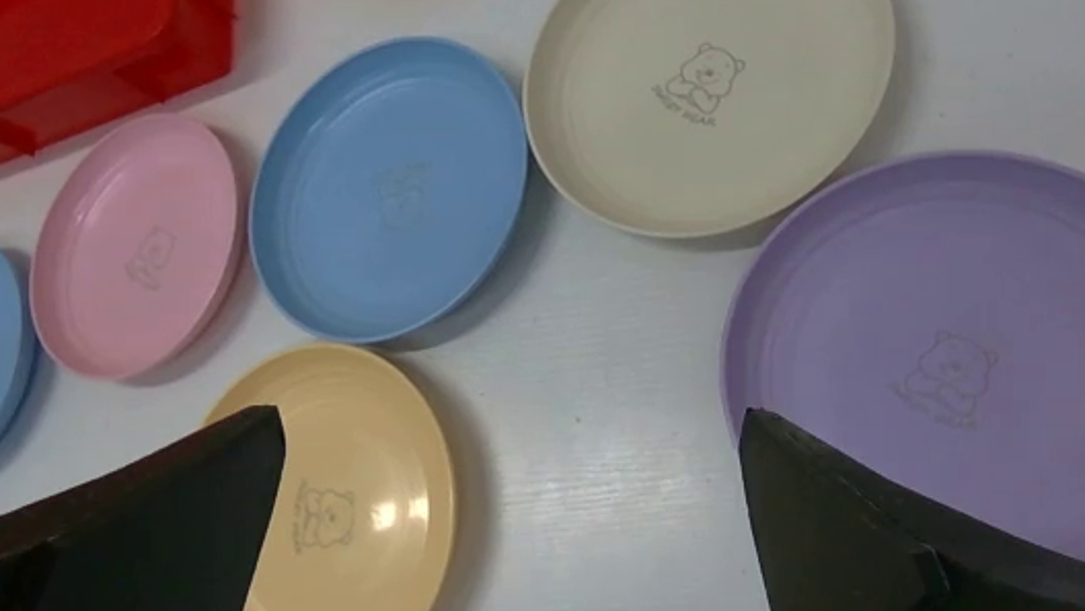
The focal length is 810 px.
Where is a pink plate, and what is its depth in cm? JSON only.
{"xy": [138, 247], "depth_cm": 59.5}
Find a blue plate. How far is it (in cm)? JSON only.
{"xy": [389, 186], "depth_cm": 51.6}
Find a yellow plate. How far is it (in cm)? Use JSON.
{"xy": [362, 527], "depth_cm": 46.6}
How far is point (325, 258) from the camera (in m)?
0.522
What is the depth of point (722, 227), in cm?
41.4
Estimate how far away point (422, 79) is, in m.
0.523
